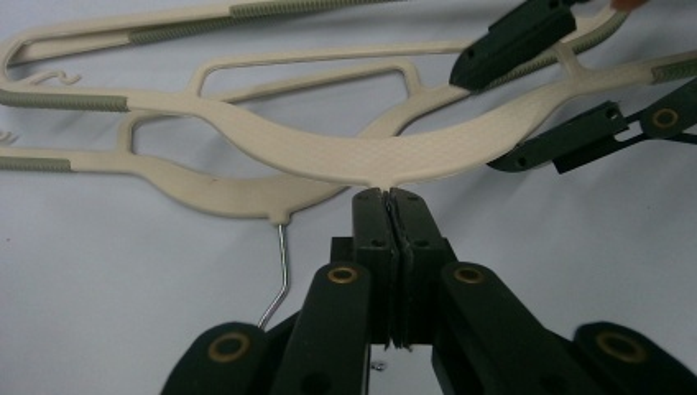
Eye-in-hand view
> How far off is the spot at pixel <53, 354> from the spot at pixel <567, 191>? Report lengths in cm. Number only.
23.3
> What's the distance to the spot at pixel <426, 148> from the camera position? Report lengths in cm. Number only.
9.8
> Compare the spot at pixel <133, 376> with the spot at pixel <622, 22>: which one is closer to the camera?
spot at pixel <133, 376>
